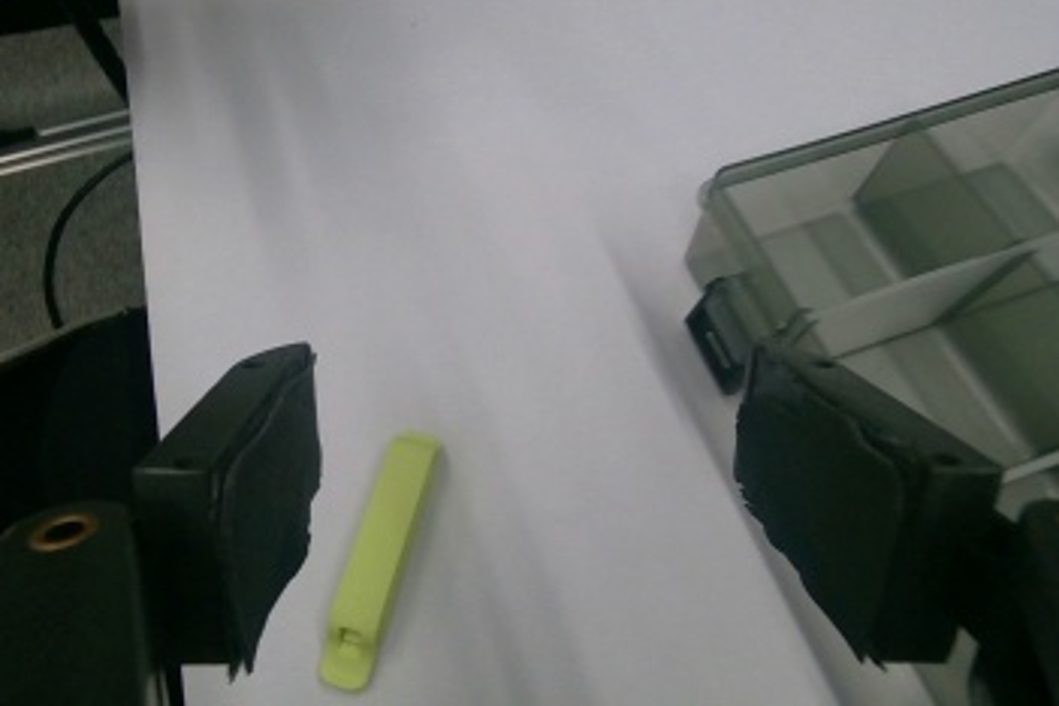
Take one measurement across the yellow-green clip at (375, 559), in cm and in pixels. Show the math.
Real size ≈ 1.4 cm
Opposite edges: (350, 552), (402, 568)
Apparent size = √((402 − 350)² + (568 − 552)²) = 54 px
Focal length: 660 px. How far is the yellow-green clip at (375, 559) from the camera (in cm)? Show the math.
Depth = focal length × real size ÷ apparent size = 660 × 1.4 ÷ 54 = 17.1 cm
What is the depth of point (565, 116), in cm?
24.8
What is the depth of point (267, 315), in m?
0.216
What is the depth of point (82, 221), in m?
0.972
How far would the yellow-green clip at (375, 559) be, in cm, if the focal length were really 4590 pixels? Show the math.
Depth = focal length × real size ÷ apparent size = 4590 × 1.4 ÷ 54 = 119.0 cm
